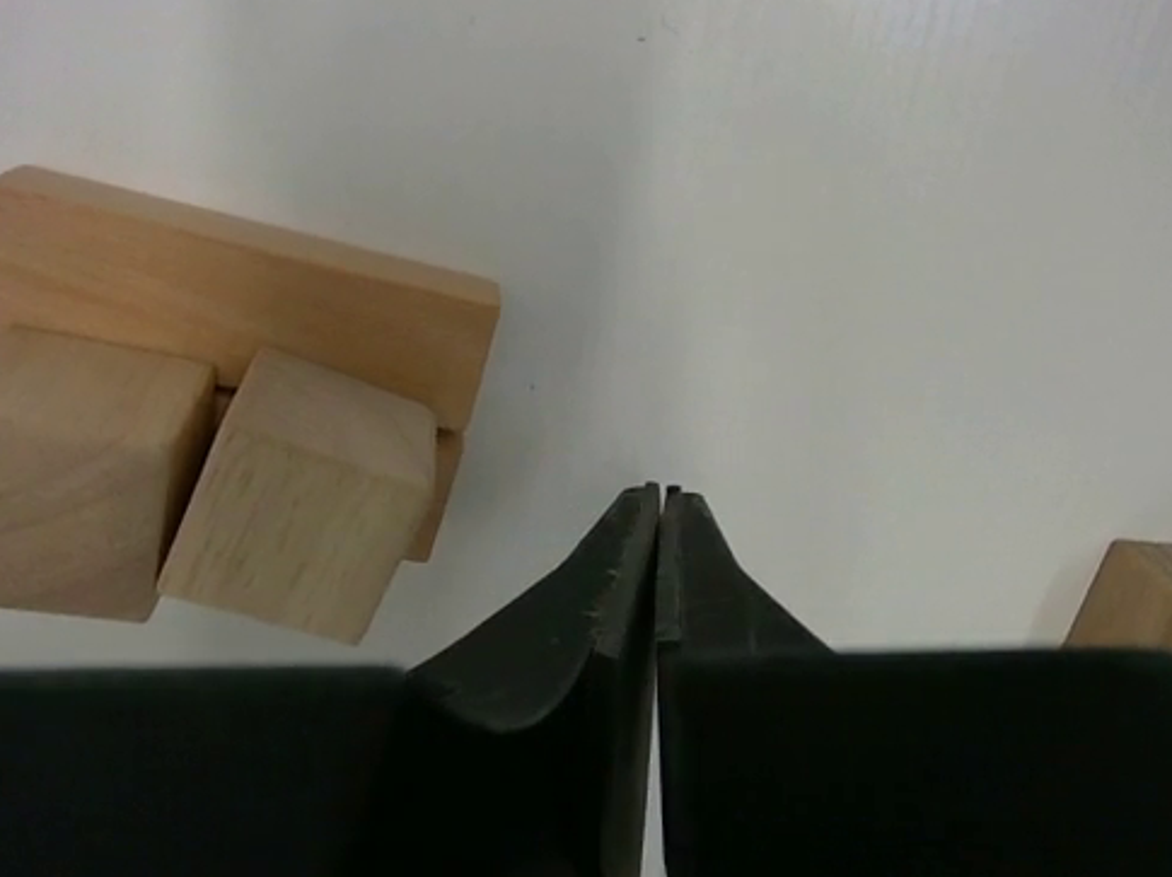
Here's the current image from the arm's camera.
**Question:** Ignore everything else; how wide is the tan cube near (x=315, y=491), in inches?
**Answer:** 1in

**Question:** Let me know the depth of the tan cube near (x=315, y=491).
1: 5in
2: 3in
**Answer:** 1

